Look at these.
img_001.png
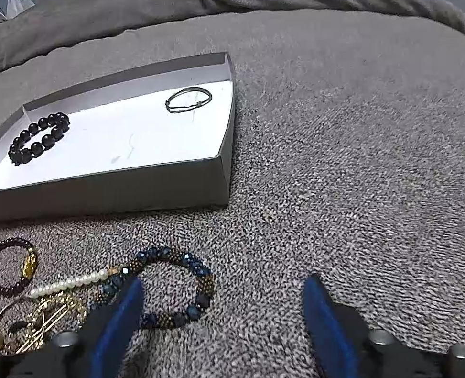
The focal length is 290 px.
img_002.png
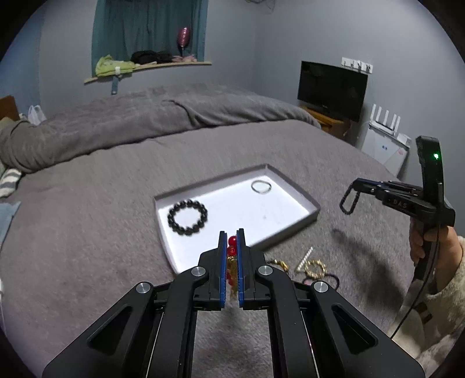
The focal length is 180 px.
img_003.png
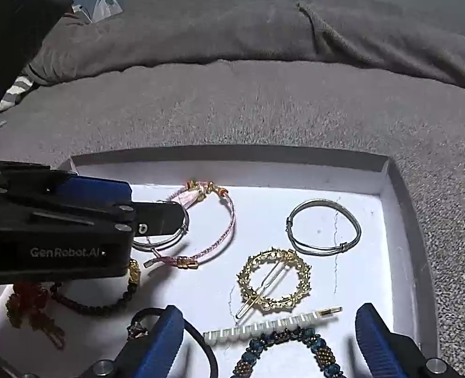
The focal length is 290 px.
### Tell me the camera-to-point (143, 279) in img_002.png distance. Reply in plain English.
The camera is separated from point (143, 279) in img_002.png by 0.237 m.

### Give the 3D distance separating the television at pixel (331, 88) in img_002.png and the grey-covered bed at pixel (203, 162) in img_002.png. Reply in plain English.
A string stretched from the television at pixel (331, 88) in img_002.png to the grey-covered bed at pixel (203, 162) in img_002.png would measure 1.475 m.

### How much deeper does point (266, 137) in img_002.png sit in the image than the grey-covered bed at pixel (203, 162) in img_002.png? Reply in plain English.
Along the optical axis, point (266, 137) in img_002.png is offset behind the grey-covered bed at pixel (203, 162) in img_002.png by 0.178 m.

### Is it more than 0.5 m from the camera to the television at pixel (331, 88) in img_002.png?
Yes.

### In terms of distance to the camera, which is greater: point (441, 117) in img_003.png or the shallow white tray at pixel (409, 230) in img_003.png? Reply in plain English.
Between point (441, 117) in img_003.png and the shallow white tray at pixel (409, 230) in img_003.png, the more distant from the lens is point (441, 117) in img_003.png.

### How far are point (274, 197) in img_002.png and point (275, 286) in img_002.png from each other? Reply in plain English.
A straight line from point (274, 197) in img_002.png to point (275, 286) in img_002.png would be 0.344 m long.

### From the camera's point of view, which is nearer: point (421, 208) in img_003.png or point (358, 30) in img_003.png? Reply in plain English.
Comparing point (421, 208) in img_003.png with point (358, 30) in img_003.png, the nearer to the camera is point (421, 208) in img_003.png.

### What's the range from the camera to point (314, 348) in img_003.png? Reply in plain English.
Point (314, 348) in img_003.png has a depth from the camera of 0.116 m.

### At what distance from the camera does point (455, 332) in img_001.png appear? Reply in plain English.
Seen from the camera, point (455, 332) in img_001.png lies at a depth of 0.100 m.

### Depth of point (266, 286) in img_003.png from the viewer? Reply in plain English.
The distance from the camera to point (266, 286) in img_003.png is 0.151 m.

